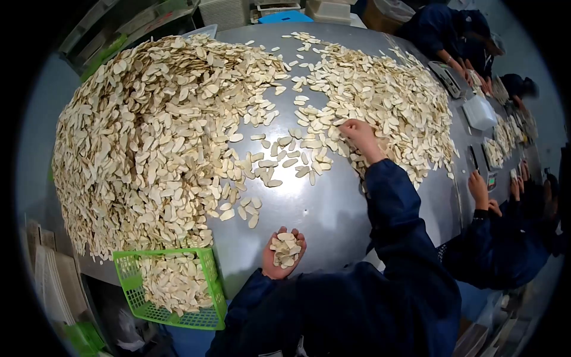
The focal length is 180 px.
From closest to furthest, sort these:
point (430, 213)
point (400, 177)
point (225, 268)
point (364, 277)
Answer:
point (364, 277) < point (400, 177) < point (225, 268) < point (430, 213)

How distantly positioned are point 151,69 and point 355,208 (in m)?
0.622

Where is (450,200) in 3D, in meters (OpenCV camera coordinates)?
(0.595, 0.042, 0.512)

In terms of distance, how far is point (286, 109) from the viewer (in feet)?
1.673

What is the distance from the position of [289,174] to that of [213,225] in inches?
9.66

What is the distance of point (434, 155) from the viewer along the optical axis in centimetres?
50.6

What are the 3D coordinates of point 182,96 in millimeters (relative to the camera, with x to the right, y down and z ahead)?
(-289, -238, 357)

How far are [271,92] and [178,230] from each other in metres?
0.478

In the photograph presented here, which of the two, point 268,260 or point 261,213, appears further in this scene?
point 261,213

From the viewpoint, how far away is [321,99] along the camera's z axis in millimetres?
526

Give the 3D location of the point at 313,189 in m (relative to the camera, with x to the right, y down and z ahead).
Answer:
(0.048, 0.002, 0.478)

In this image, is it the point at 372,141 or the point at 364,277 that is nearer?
the point at 364,277

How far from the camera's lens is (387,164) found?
0.378 meters

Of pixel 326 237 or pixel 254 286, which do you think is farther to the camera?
pixel 326 237

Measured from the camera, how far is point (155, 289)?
0.338 metres

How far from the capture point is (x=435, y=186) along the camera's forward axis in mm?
509

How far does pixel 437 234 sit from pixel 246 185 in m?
0.637

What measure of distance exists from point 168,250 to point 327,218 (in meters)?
0.439

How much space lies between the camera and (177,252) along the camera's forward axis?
38.6cm

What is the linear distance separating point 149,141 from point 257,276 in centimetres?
41.7

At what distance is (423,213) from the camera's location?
0.486 metres

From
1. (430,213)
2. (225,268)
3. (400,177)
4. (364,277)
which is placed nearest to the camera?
(364,277)

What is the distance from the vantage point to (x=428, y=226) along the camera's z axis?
1.578 feet
